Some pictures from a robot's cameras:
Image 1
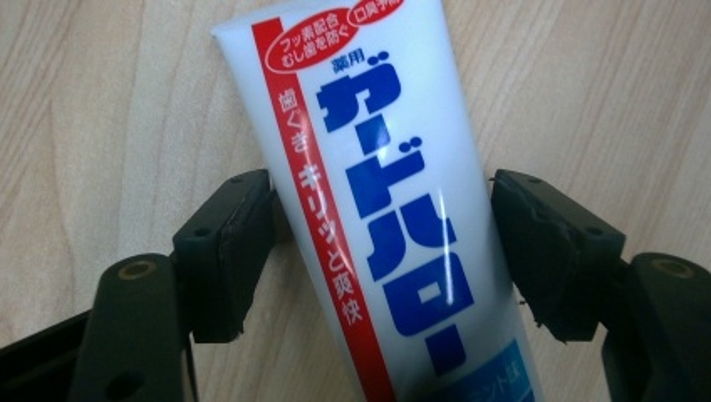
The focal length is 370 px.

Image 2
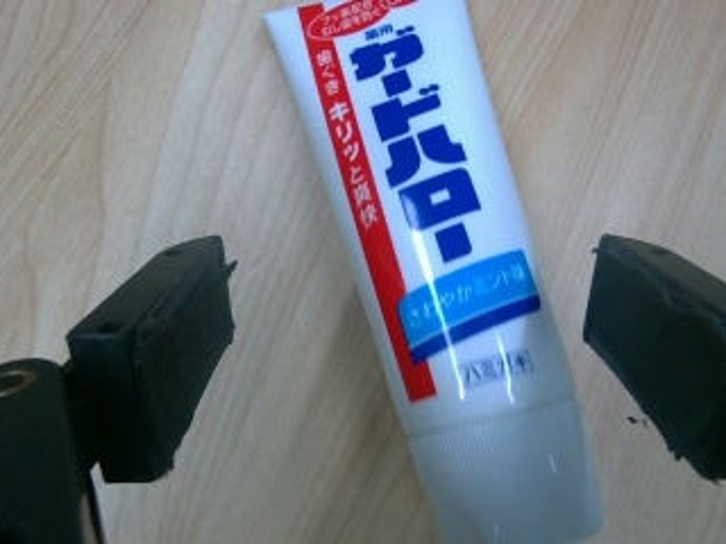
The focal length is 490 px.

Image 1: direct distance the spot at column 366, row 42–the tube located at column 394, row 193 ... 1.5 inches
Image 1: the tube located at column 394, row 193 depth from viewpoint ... 3.2 inches
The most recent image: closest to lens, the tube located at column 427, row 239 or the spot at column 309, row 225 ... The tube located at column 427, row 239
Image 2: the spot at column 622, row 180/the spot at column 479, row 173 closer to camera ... The spot at column 479, row 173
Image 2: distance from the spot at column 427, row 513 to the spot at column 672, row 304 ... 3.3 inches
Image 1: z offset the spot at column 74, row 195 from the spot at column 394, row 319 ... 1.1 inches
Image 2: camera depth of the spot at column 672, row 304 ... 3.0 inches
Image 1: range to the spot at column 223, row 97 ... 4.1 inches
